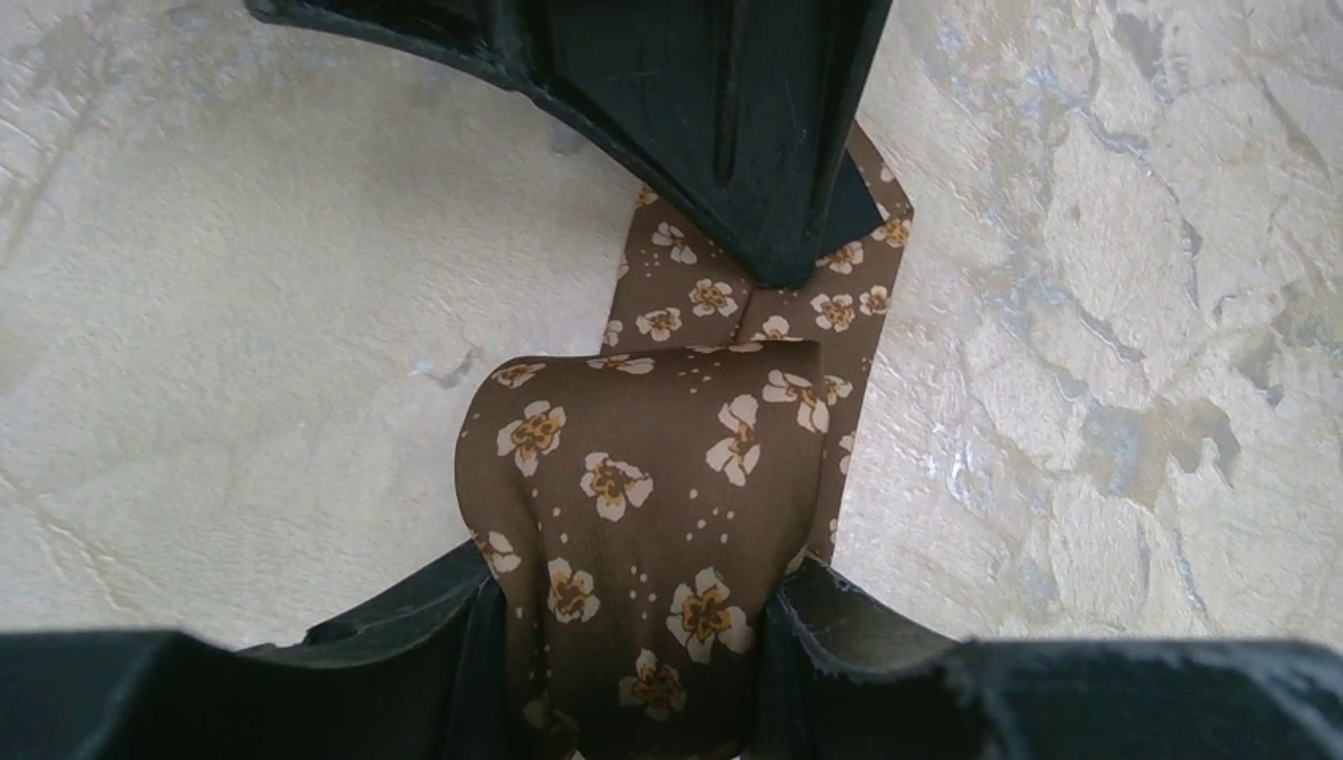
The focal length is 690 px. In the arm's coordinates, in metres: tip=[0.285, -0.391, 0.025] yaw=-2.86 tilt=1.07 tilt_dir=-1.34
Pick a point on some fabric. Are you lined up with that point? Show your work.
Fabric: pixel (654, 452)
Where the gripper would land if lowered straight down: (646, 495)
Gap right in the picture: about -0.001 m
Gap up in the picture: about 0.002 m
Picture right, in the arm's axes = (cos(yaw), sin(yaw)) = (cos(-2.86), sin(-2.86)) = (-0.961, -0.278)
Picture up, in the arm's axes = (-sin(yaw), cos(yaw)) = (0.278, -0.961)
Move = gap right * picture right + gap up * picture up = -0.001 * (-0.961, -0.278) + 0.002 * (0.278, -0.961) = (0.002, -0.002) m
New position = tip + move = (0.285, -0.391) + (0.002, -0.002) = (0.287, -0.393) m
Distance to move = sqrt(0.002^2 + (-0.002)^2) = 0.003 m
Lined up (within 0.02 m)? 0.003 < 0.02, so yes
